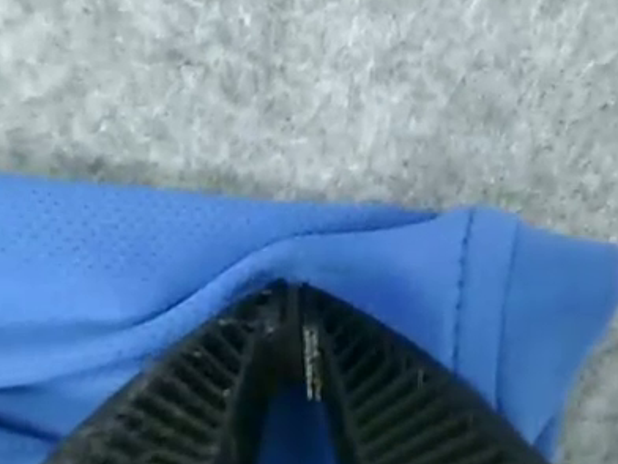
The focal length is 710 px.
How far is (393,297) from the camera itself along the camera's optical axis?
132mm

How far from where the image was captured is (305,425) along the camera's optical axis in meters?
0.135

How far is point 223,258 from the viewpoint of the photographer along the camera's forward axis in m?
0.135

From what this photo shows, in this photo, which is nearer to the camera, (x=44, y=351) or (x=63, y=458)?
(x=63, y=458)

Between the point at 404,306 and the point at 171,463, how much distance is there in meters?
0.054

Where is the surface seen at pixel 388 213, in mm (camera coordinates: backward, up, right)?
(-136, 3, 15)

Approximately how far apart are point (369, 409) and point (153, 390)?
0.101 ft

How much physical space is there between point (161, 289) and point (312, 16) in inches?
2.28

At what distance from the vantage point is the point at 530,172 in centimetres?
13.5

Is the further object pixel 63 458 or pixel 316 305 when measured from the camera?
pixel 316 305

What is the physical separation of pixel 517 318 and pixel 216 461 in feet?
0.203

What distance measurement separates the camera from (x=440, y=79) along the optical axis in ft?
0.436

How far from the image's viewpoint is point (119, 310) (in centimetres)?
13.5

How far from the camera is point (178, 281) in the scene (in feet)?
0.444

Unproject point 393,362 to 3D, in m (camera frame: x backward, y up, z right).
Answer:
(-0.109, -0.020, 0.013)

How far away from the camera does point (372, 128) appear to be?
135 millimetres
